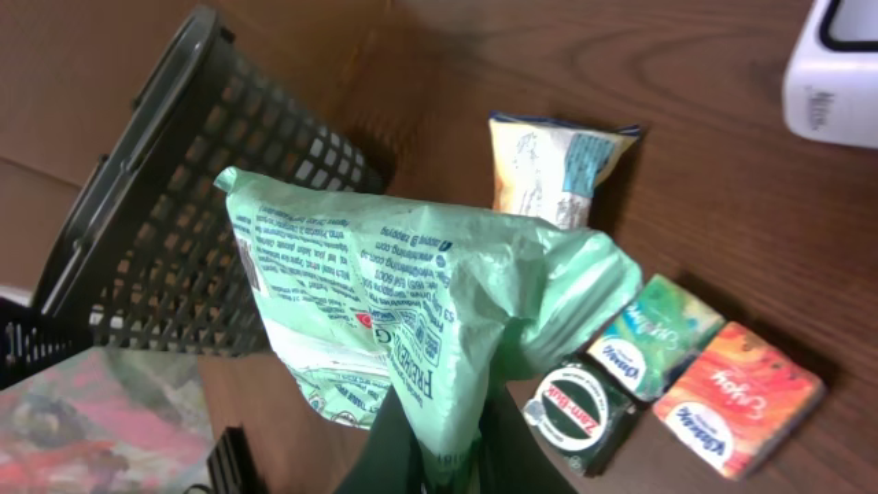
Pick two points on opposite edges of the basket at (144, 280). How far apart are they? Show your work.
Actual size ≈ 35.2 cm
Opposite edges: (110, 345), (289, 97)
Apparent size = √((289 - 110)² + (345 - 97)²) = 306 px
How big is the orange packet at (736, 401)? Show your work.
Actual size ≈ 7.2 cm
Opposite edges: (693, 450), (780, 353)
Apparent size = √((780 - 693)² + (450 - 353)²) = 130 px
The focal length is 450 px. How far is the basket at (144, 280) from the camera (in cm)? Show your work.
Depth = focal length × actual size / apparent size = 450 × 35.2 / 306 = 51.8 cm
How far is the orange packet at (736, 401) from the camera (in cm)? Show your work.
Depth = focal length × actual size / apparent size = 450 × 7.2 / 130 = 24.9 cm
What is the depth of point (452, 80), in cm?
61.1
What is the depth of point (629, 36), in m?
0.432
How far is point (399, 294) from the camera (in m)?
0.089
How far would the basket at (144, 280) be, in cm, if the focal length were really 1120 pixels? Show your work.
Depth = focal length × actual size / apparent size = 1120 × 35.2 / 306 = 128.8 cm
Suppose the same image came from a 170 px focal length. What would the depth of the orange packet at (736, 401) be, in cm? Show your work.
Depth = focal length × actual size / apparent size = 170 × 7.2 / 130 = 9.4 cm
